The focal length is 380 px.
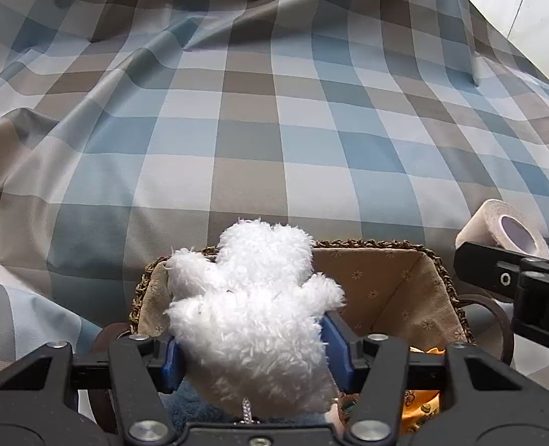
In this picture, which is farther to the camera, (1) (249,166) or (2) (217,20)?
(2) (217,20)

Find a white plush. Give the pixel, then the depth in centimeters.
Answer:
(253,307), 11.7 centimeters

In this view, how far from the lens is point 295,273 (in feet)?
0.505

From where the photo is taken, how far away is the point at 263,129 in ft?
1.212

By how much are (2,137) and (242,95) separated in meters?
0.262

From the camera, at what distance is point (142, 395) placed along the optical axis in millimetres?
68

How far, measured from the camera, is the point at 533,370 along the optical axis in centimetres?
22.5

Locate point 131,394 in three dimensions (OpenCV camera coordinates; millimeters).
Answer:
(-29, 35, 68)

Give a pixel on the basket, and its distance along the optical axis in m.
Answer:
(389,282), 0.304 m

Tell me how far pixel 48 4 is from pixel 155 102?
329 mm

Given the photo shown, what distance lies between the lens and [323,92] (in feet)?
1.468

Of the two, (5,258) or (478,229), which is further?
(5,258)

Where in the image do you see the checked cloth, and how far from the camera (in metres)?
(258, 115), 0.385 metres

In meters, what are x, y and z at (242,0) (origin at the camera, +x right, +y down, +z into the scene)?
(-0.049, -0.370, 0.546)

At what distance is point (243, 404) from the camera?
0.105 meters

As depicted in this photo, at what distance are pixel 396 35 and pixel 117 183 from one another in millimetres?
523

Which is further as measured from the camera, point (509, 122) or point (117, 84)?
point (509, 122)

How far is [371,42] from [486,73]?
0.805ft

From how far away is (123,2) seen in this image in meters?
0.495

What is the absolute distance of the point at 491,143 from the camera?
444mm
